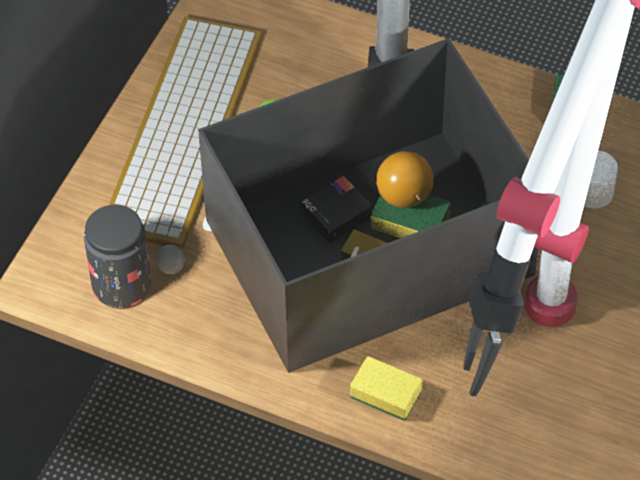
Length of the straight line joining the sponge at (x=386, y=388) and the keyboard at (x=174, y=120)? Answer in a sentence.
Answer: I'd say 1.9 ft.
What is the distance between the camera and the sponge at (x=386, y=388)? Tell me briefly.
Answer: 10.2 ft, roughly.
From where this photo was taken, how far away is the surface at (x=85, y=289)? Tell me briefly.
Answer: Somewhere near 10.7 ft.
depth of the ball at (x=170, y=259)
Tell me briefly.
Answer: 10.6 ft.
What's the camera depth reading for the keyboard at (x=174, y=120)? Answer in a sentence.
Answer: The keyboard at (x=174, y=120) sits about 11.2 ft away.
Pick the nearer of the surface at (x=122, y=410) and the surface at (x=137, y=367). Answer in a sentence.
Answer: The surface at (x=137, y=367) is in front.
